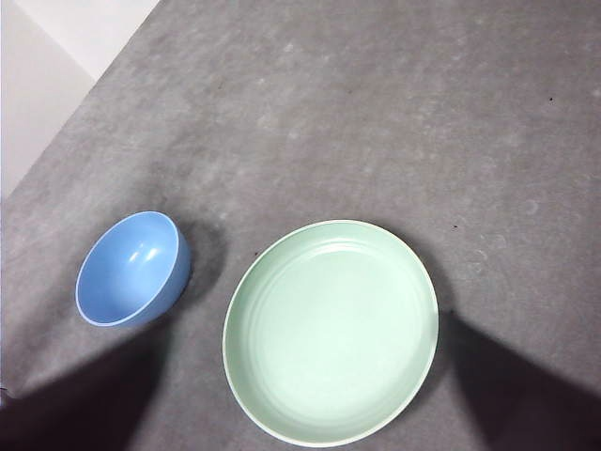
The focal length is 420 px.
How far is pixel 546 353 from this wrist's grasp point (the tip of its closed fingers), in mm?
269

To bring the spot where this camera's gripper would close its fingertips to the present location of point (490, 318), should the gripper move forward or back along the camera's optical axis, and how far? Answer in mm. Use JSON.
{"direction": "forward", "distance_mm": 221}

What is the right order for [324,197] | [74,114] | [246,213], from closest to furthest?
[324,197] → [246,213] → [74,114]

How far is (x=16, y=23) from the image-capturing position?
1.12 metres

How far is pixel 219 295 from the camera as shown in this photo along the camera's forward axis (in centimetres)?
45.9

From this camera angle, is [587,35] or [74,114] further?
[74,114]

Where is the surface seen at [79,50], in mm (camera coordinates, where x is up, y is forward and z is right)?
(494, 1206, -649)

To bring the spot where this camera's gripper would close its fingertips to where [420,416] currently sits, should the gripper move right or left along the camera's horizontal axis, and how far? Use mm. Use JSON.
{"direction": "right", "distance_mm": 86}

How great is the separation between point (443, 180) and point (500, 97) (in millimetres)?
114

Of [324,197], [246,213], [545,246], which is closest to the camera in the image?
[545,246]

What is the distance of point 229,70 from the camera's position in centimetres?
66.9

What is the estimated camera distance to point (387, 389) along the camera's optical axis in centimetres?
33.8

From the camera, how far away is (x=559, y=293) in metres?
0.33

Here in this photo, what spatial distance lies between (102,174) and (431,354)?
1.855 ft

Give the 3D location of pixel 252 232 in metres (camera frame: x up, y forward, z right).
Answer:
(-0.010, 0.486, -0.064)

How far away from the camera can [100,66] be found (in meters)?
1.24

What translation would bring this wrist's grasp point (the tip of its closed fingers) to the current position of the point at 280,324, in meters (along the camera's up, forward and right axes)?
(-0.066, 0.279, -0.027)

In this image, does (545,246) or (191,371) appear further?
(191,371)

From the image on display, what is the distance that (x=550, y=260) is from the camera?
34.7cm

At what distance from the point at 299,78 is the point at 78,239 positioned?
387mm

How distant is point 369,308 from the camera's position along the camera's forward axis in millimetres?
384

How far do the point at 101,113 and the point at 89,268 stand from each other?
0.39 meters

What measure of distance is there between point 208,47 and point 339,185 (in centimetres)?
42.1

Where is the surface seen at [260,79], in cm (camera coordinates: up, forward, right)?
(21.4, 62.5, -7.0)

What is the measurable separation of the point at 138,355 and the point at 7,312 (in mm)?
625

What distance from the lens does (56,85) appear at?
4.038ft
